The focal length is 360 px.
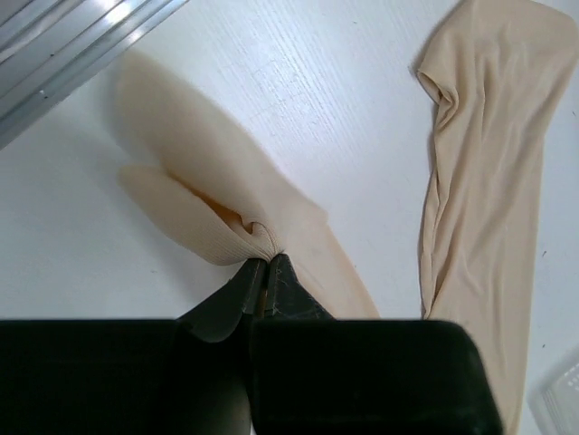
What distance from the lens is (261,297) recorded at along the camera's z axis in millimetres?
98

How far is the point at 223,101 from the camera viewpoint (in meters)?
0.299

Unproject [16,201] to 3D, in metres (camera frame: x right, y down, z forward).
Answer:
(-0.213, -0.015, 0.281)

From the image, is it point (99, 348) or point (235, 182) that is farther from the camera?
point (235, 182)

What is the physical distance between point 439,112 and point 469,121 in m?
0.043

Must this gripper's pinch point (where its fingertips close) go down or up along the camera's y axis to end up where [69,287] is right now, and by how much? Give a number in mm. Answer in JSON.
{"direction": "down", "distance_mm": 44}

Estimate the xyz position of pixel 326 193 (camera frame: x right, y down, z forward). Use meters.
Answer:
(0.044, -0.028, 0.361)

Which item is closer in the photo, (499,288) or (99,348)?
(99,348)

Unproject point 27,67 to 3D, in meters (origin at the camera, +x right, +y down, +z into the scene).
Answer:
(-0.183, -0.110, 0.252)

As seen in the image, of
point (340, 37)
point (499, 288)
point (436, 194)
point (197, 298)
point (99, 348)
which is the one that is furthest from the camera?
point (499, 288)

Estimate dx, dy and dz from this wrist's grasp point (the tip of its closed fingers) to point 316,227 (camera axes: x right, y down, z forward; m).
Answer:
(0.039, -0.010, 0.208)

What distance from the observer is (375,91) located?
33.5cm

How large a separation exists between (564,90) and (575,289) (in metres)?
0.341

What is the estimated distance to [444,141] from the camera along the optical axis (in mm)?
376

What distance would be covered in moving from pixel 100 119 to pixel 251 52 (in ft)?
0.434

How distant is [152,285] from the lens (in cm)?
34.3

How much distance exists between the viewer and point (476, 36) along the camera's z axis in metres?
0.343

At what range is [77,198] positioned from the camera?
29.4 cm

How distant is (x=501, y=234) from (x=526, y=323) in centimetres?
20.6

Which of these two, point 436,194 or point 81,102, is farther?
point 436,194

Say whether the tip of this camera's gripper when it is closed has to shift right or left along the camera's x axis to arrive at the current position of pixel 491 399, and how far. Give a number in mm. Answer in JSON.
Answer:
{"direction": "right", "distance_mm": 24}

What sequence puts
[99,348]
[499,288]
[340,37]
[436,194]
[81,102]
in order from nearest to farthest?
[99,348]
[81,102]
[340,37]
[436,194]
[499,288]

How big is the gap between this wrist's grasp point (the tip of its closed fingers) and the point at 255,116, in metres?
0.196

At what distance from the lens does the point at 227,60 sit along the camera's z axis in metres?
0.288

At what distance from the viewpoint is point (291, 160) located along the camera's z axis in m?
0.337

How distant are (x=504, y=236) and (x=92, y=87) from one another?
496 mm

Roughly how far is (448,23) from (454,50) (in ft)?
0.084
